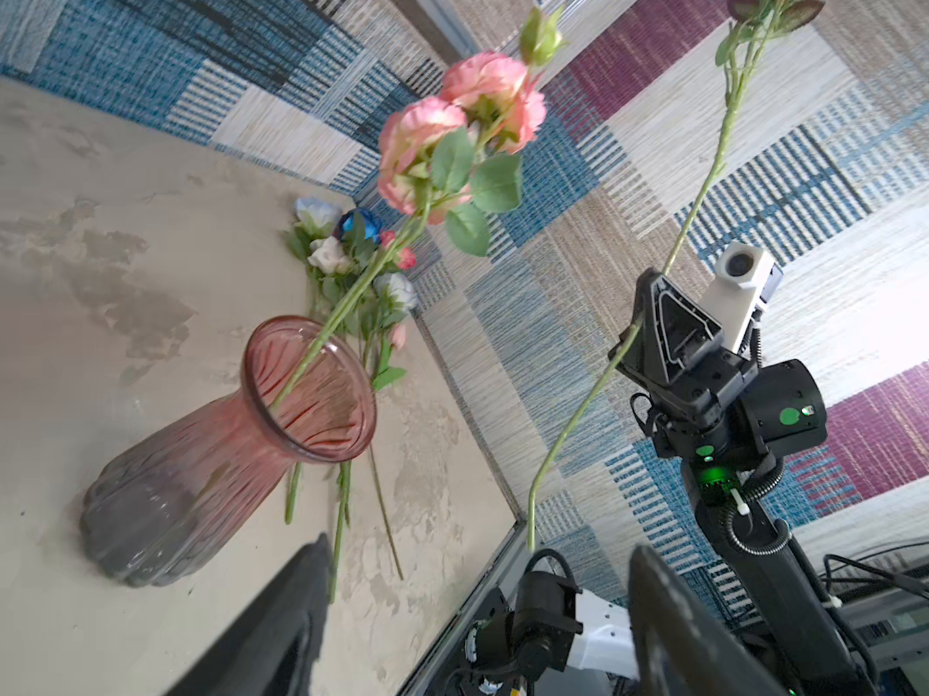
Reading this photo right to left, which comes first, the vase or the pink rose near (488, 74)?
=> the pink rose
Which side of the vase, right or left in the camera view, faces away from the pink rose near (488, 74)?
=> left
